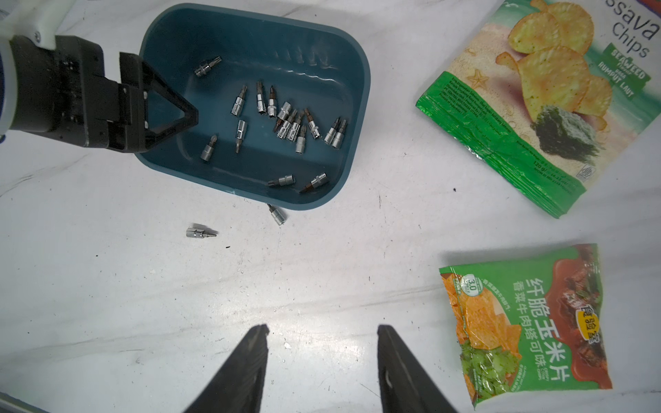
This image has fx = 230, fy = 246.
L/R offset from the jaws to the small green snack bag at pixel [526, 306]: 20 cm to the right.
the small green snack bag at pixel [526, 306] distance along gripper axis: 11 cm.
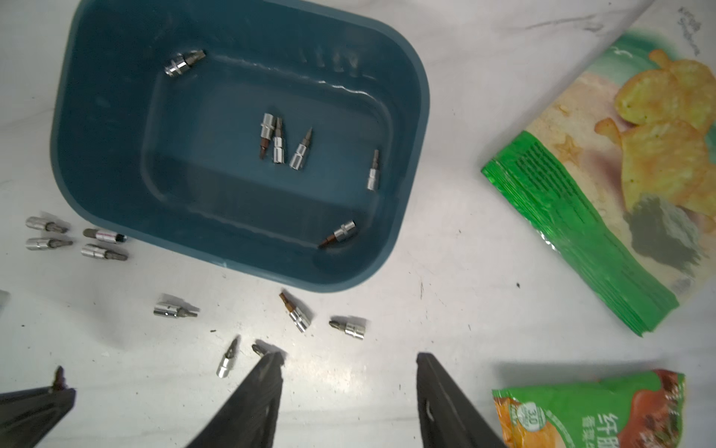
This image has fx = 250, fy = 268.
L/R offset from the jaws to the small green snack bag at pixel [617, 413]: 21 cm to the right.
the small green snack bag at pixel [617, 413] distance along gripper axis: 5 cm.
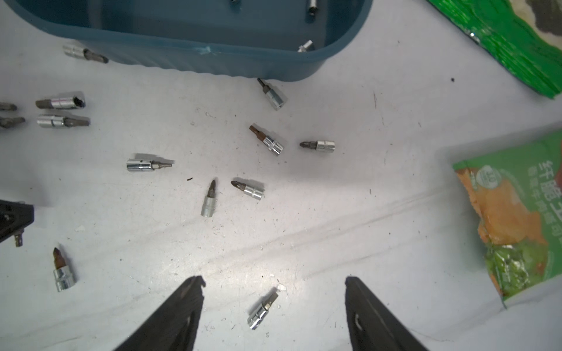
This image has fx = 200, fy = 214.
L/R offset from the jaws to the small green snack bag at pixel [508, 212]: 21 cm to the right.
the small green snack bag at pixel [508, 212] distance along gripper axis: 9 cm.
